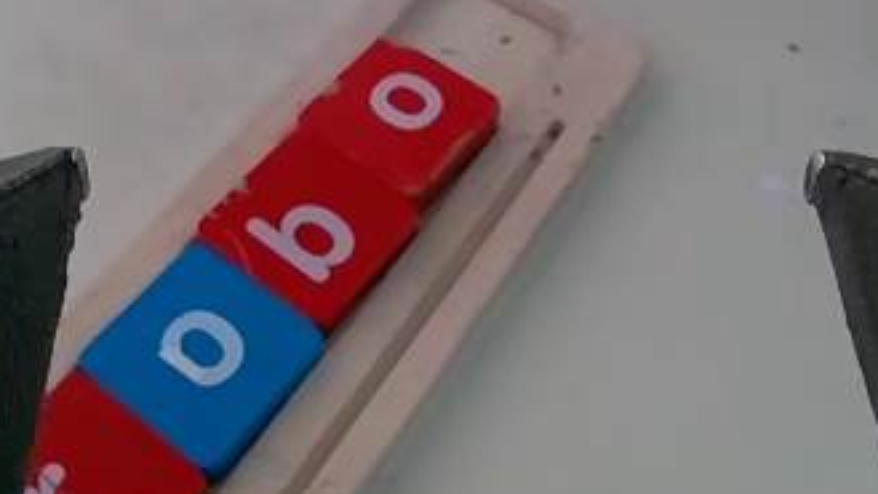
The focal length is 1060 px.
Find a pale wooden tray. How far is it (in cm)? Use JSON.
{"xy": [559, 70], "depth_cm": 23.6}
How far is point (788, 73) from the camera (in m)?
0.240
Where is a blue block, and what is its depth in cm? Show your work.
Position in the image: (204, 356)
Endpoints: (139, 297), (273, 411)
Apparent size = sqrt((273 - 139)**2 + (411 - 297)**2) = 176 px
Actual size ~ 3.2 cm
Distance from the camera = focal length * actual size / apparent size = 1060 * 3.2 / 176 = 19.3 cm
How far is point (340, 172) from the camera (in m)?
0.208
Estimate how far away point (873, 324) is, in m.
0.091
